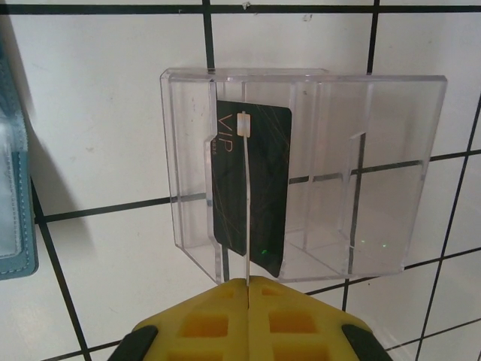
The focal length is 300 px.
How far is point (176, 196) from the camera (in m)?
0.18
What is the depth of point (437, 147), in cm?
22.1
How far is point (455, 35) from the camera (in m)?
0.19
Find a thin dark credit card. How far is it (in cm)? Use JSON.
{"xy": [271, 122], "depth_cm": 12.8}
